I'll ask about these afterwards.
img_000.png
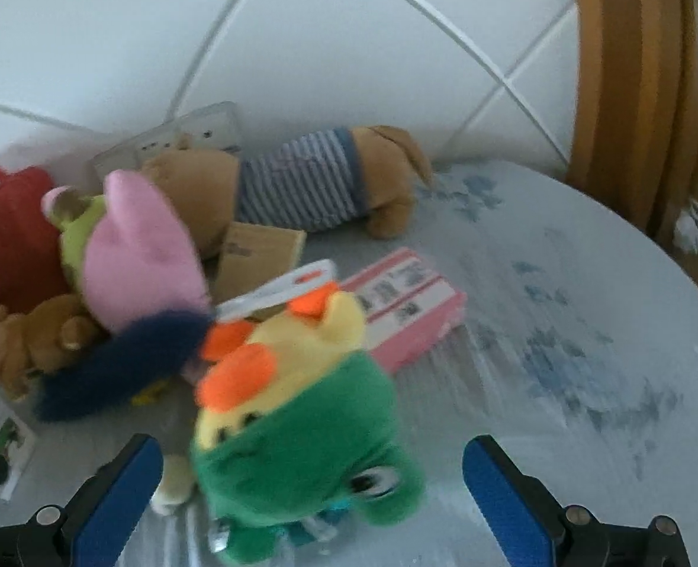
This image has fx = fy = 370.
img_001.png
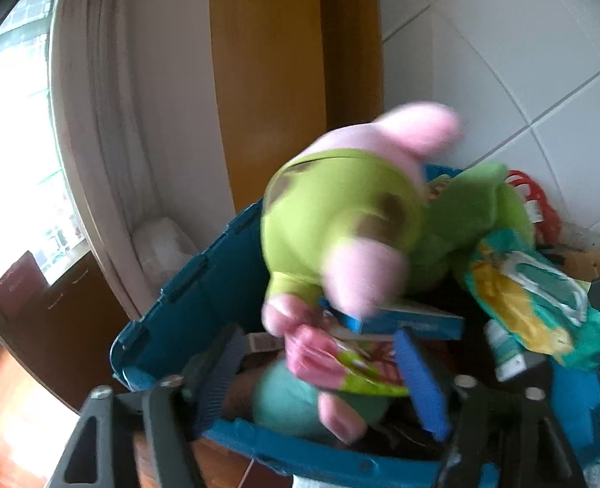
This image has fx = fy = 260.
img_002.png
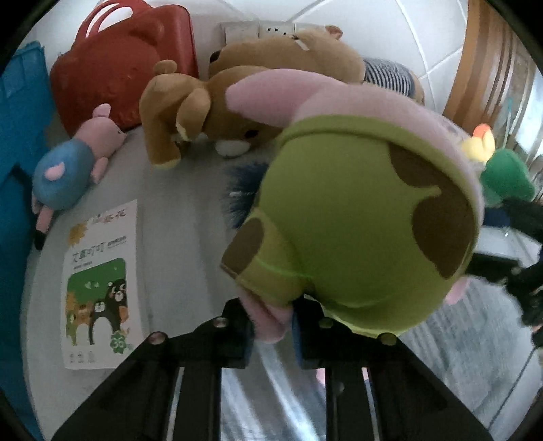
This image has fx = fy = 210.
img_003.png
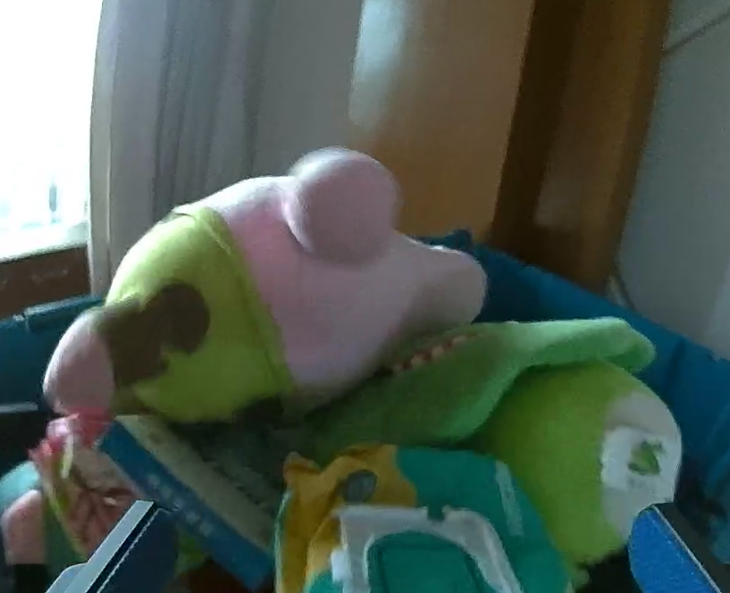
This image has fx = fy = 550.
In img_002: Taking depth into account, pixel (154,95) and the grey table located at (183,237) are 13.1cm apart.
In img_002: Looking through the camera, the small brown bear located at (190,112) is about 14.1cm away.
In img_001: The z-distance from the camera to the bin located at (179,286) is 21.2cm.
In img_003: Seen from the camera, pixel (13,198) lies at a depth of 123.0cm.
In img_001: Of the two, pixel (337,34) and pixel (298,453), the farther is pixel (337,34).
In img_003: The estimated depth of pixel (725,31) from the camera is 48.1cm.
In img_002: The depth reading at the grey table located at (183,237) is 16.8cm.
